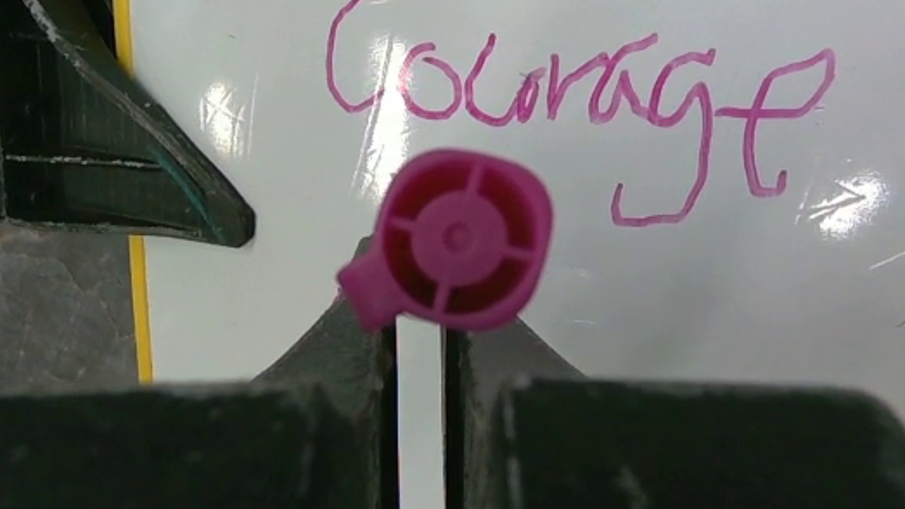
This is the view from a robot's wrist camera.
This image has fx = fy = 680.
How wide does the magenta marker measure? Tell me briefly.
It measures about 18mm.

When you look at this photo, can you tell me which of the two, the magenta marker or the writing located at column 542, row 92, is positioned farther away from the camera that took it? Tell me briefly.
The writing is the farther one.

